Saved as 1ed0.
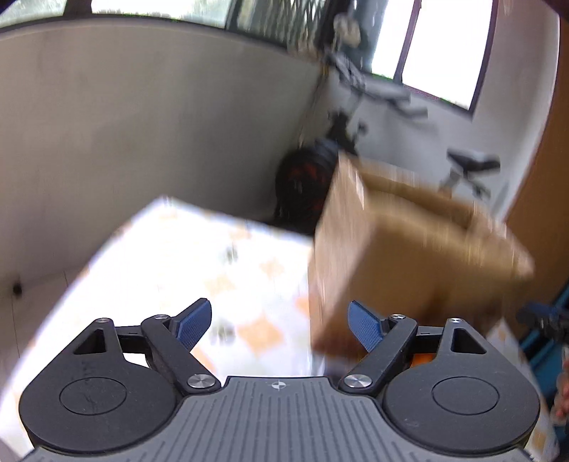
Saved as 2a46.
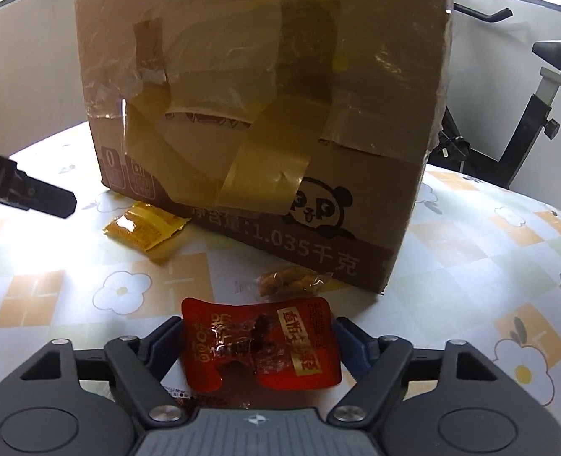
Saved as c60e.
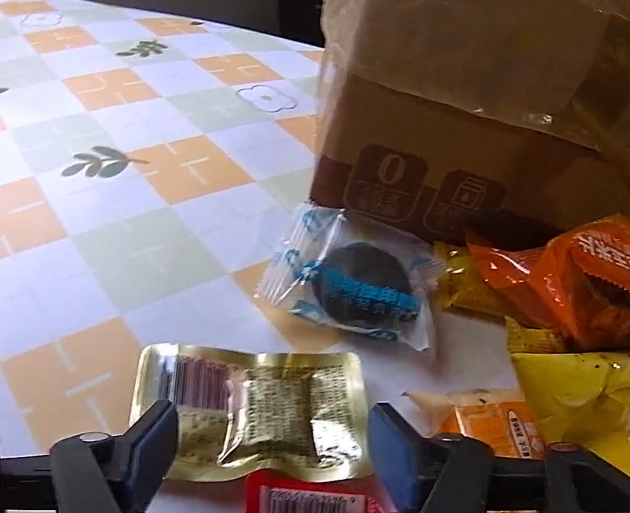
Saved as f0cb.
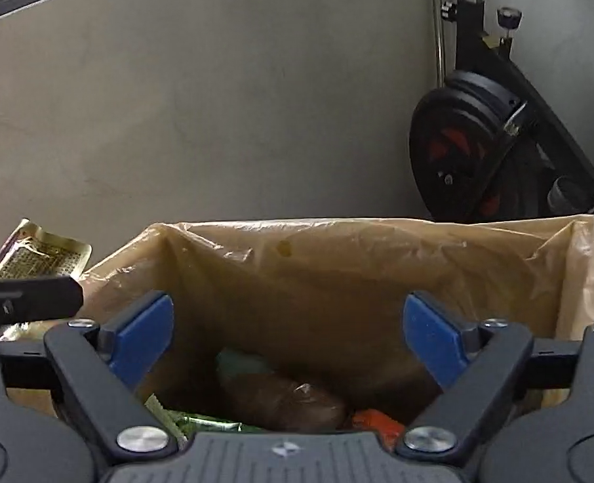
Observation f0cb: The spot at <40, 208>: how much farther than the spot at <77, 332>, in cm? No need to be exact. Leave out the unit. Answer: 98
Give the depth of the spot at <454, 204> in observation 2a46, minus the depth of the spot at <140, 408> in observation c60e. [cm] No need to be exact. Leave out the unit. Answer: 12
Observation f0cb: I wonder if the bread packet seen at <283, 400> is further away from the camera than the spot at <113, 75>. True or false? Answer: false
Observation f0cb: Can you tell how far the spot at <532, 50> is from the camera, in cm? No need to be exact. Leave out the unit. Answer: 113
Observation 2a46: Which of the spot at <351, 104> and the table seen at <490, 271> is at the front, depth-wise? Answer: spot at <351, 104>
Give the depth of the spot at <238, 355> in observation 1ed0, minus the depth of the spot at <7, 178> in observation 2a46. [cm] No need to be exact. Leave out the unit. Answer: 20
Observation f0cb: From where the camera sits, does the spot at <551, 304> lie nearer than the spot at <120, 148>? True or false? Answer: true
